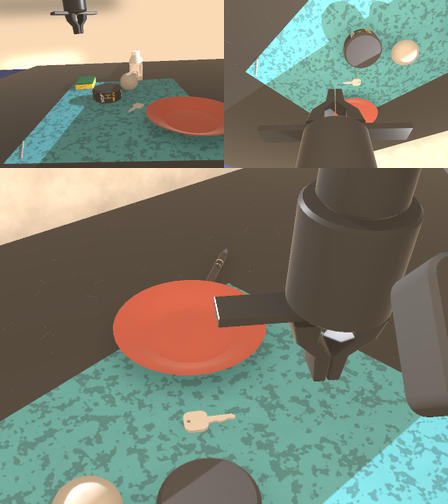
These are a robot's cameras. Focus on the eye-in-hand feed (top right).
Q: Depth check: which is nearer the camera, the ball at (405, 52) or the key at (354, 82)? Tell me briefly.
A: It looks like the ball is nearer.
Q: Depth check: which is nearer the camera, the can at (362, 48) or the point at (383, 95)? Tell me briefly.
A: It looks like the can at (362, 48) is nearer.
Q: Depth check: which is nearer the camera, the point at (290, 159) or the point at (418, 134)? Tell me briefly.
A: It looks like the point at (418, 134) is nearer.
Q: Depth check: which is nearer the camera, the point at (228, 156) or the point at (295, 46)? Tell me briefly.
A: It looks like the point at (295, 46) is nearer.
